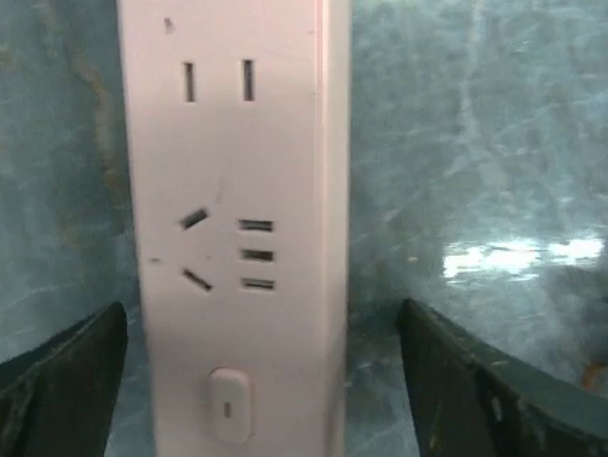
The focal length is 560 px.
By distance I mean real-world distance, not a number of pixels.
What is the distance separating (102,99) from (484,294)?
112 mm

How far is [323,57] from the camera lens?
0.346ft

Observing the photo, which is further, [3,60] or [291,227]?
[3,60]

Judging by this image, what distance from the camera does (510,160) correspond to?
0.469ft

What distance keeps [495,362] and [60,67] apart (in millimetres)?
122

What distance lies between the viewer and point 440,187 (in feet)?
0.48

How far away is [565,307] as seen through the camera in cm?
15.2

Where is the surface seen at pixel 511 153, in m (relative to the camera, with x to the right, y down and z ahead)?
(0.051, -0.019, 0.143)

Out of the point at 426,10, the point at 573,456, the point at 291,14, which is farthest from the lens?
the point at 426,10

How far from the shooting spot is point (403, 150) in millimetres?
143

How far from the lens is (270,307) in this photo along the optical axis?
0.12 m

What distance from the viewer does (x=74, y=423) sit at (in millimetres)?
107

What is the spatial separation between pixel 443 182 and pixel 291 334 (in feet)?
0.19

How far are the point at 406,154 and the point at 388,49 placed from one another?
2.6cm

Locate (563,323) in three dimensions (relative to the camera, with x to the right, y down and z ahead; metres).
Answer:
(0.069, 0.026, 0.153)

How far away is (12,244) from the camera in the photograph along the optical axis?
151 mm

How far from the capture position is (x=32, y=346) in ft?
0.52

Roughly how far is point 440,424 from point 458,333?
20 millimetres

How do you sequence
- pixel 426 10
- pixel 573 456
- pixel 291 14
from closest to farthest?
1. pixel 573 456
2. pixel 291 14
3. pixel 426 10

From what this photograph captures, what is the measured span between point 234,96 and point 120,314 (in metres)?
0.07

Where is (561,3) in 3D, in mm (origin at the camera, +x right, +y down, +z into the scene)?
(60, -52, 134)

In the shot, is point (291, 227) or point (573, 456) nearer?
point (573, 456)

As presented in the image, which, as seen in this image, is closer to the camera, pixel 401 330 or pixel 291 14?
pixel 291 14
